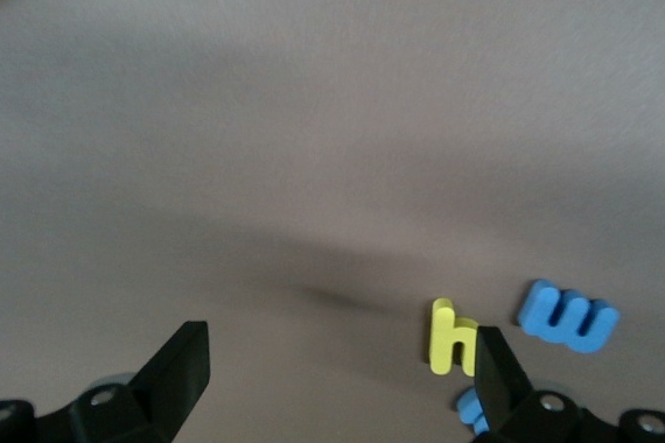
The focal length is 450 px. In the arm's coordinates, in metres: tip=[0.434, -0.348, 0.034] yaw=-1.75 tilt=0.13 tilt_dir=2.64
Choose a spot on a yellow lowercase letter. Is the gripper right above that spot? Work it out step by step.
Yellow lowercase letter: pixel (452, 338)
Where the gripper would land: (351, 296)
Gap right in the picture ≈ 0.045 m
Gap up in the picture ≈ -0.016 m
Picture right, in the arm's axes = (cos(yaw), sin(yaw)) = (cos(-1.75), sin(-1.75)) = (-0.178, -0.984)
Picture up, in the arm's axes = (-sin(yaw), cos(yaw)) = (0.984, -0.178)
Move = gap right * picture right + gap up * picture up = 0.045 * (-0.178, -0.984) + (-0.016) * (0.984, -0.178) = (-0.024, -0.041) m
Goal = tip + move = (0.434, -0.348) + (-0.024, -0.041) = (0.410, -0.389) m
Distance to move = sqrt((-0.024)^2 + (-0.041)^2) = 0.048 m
Lined up (within 0.02 m)? 0.048 >= 0.02, so no
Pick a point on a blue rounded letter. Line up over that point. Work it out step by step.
Blue rounded letter: pixel (468, 410)
Where the gripper would land: (351, 296)
Gap right in the picture ≈ 0.053 m
Gap up in the picture ≈ -0.055 m
Picture right, in the arm's axes = (cos(yaw), sin(yaw)) = (cos(-1.75), sin(-1.75)) = (-0.178, -0.984)
Picture up, in the arm's axes = (-sin(yaw), cos(yaw)) = (0.984, -0.178)
Move = gap right * picture right + gap up * picture up = 0.053 * (-0.178, -0.984) + (-0.055) * (0.984, -0.178) = (-0.064, -0.042) m
Goal = tip + move = (0.434, -0.348) + (-0.064, -0.042) = (0.370, -0.390) m
Distance to move = sqrt((-0.064)^2 + (-0.042)^2) = 0.077 m
Lined up before the move (within 0.02 m)? 0.077 >= 0.02, so no
